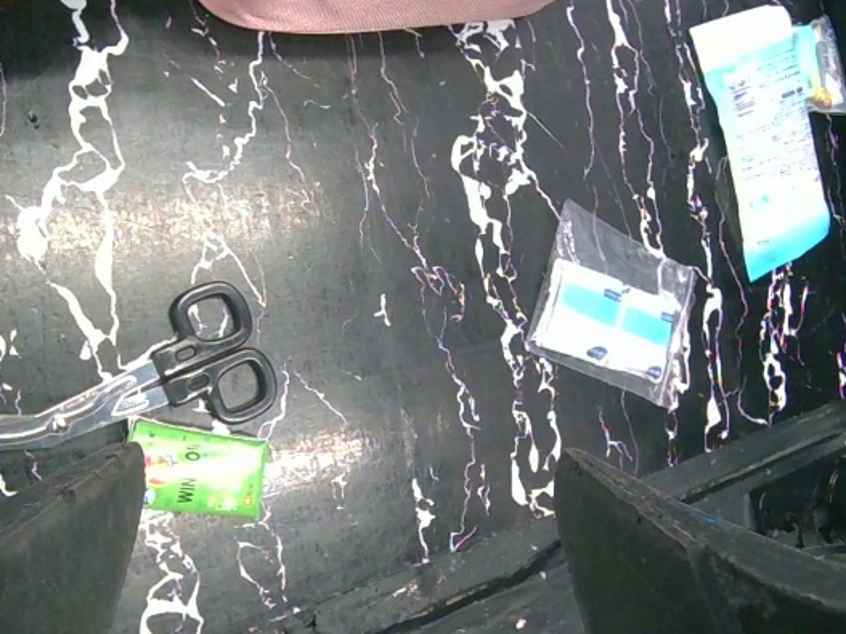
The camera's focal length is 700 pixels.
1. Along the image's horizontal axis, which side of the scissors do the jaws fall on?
right
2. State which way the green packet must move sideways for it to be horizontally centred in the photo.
right
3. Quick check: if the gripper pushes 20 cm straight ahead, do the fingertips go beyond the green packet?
yes
